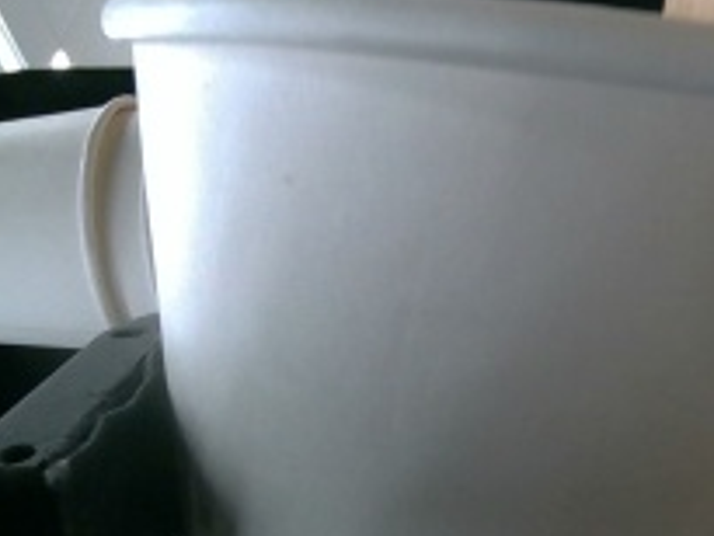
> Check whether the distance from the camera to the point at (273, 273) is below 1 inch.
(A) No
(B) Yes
(A)
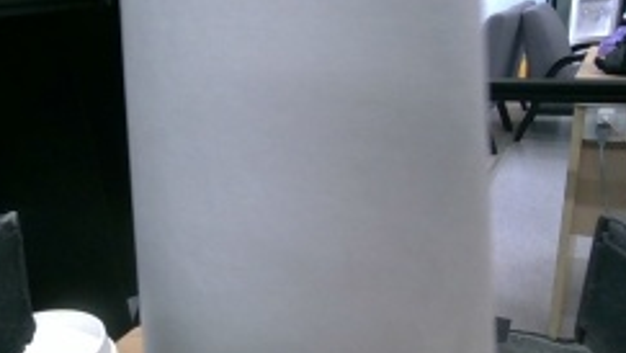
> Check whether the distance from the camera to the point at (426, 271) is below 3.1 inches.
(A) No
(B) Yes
(A)
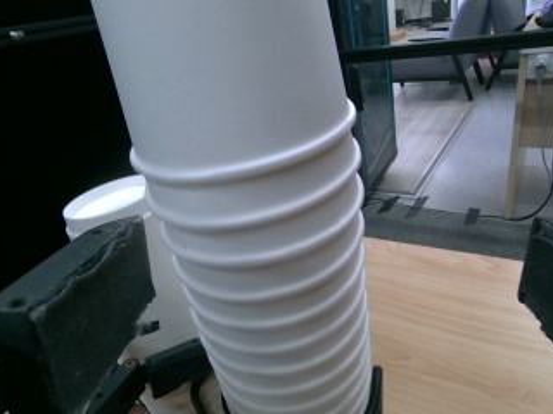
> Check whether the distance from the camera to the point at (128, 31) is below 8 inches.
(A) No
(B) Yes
(B)
